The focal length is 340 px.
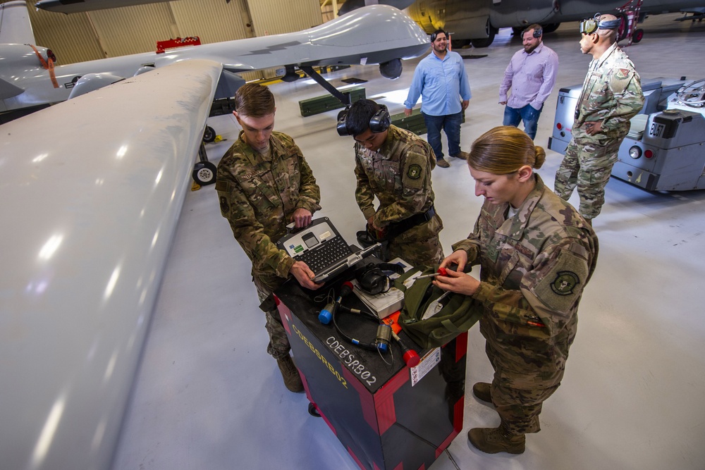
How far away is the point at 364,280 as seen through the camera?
1.33 metres

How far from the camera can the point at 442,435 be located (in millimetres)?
1573

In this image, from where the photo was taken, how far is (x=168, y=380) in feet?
7.34

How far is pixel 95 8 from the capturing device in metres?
5.84

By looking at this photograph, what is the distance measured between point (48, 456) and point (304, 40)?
6.52 m

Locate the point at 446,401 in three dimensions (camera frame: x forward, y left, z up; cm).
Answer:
(148, -41, -73)

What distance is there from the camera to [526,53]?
13.0ft

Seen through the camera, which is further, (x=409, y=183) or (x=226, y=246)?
(x=226, y=246)

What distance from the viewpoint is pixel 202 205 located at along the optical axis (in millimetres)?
4543

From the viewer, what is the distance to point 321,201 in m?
4.21

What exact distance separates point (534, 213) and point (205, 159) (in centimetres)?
497

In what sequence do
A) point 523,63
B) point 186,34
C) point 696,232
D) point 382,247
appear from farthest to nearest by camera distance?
point 186,34, point 523,63, point 696,232, point 382,247

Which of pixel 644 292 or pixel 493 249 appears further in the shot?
pixel 644 292

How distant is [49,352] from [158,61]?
6213 millimetres

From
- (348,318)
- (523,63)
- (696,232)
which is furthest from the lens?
(523,63)

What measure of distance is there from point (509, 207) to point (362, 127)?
2.77 ft

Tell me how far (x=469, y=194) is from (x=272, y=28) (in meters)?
14.7

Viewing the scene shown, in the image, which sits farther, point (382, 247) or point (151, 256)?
point (382, 247)

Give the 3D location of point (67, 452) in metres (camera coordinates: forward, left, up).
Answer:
(0.27, 0.23, -0.17)

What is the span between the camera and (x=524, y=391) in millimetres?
1404

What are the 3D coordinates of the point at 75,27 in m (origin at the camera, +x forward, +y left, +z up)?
(12.96, 10.68, 7.98)

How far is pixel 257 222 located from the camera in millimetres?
1730

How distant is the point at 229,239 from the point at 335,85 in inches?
383
